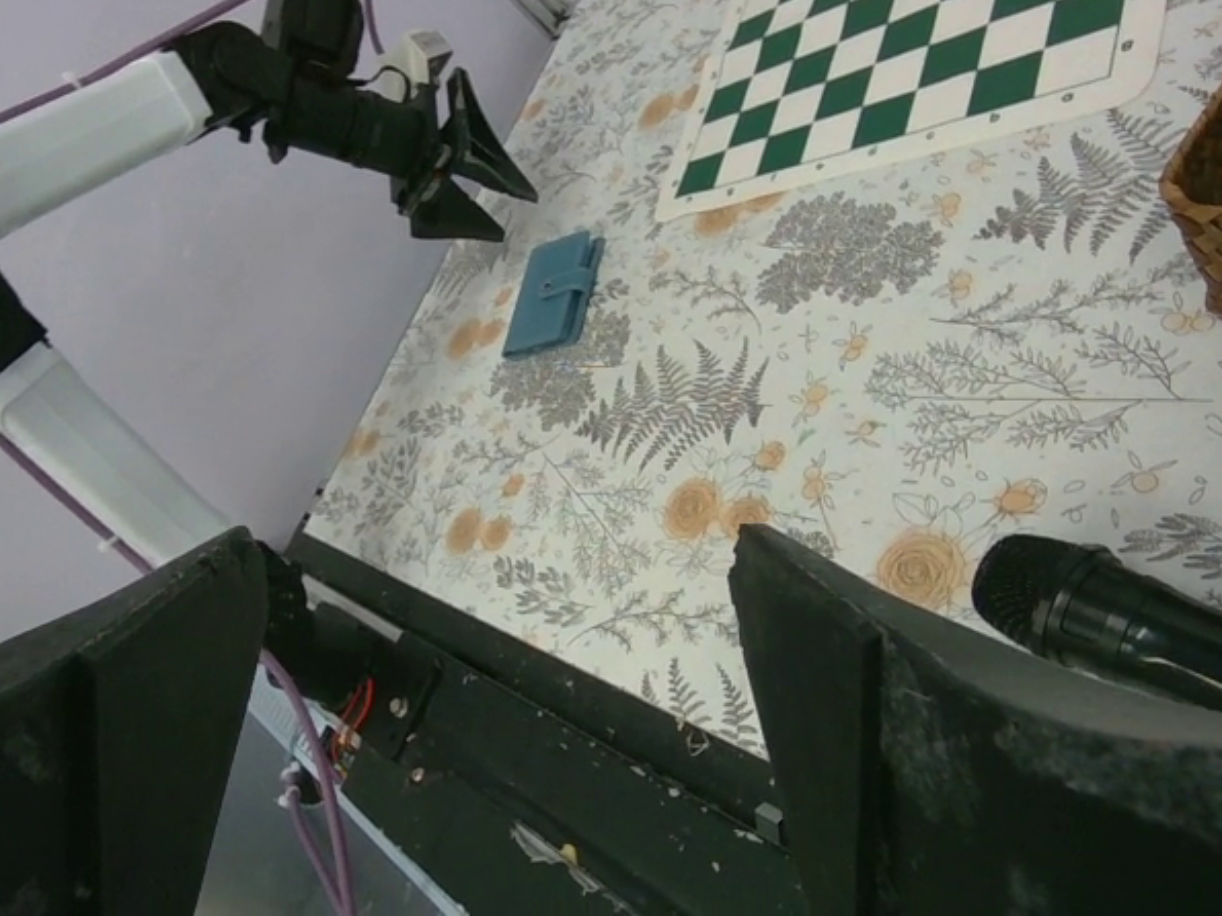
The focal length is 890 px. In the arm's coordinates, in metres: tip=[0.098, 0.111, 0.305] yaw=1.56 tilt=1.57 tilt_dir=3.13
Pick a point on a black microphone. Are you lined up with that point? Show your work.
Black microphone: pixel (1091, 613)
Where the gripper would land, going straight down: (1111, 867)
Error right in the image ≈ 0.036 m, after correcting for the viewing angle (in raw pixels, the point is left of the landing spot)
Error up in the image ≈ 0.069 m
Image right, in the arm's axes = (cos(yaw), sin(yaw)) = (cos(1.56), sin(1.56)) = (0.011, 1.000)
Image up, in the arm's axes = (-sin(yaw), cos(yaw)) = (-1.000, 0.011)
Move = error right × image right + error up × image up = 0.036 × (0.011, 1.000) + 0.069 × (-1.000, 0.011) = (-0.069, 0.037) m
Target = tip + move = (0.098, 0.111) + (-0.069, 0.037) = (0.029, 0.148) m
Length of the move = √((-0.069)² + 0.037²) = 0.078 m
Lined up (within 0.02 m)? 0.078 ≥ 0.02, so no
